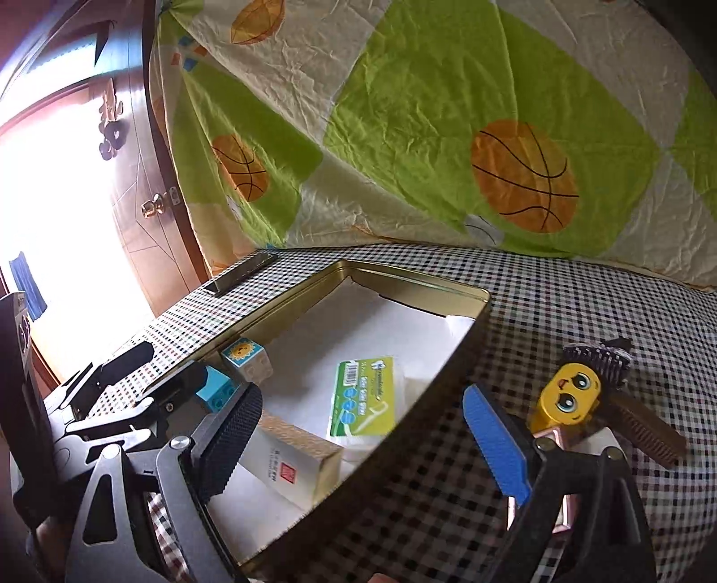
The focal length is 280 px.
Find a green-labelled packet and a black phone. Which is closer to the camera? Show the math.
Green-labelled packet: at (365, 397), depth ≈ 18.2 cm
Black phone: at (242, 274), depth ≈ 49.3 cm
Compare the depths: 18.2 < 49.3
Closer: green-labelled packet
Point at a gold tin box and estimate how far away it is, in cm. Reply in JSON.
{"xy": [417, 280], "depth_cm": 28.2}
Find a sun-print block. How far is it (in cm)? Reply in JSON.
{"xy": [245, 357], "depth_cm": 23.1}
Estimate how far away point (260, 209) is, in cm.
50.3
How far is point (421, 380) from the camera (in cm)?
21.9
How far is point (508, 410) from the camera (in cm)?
17.9
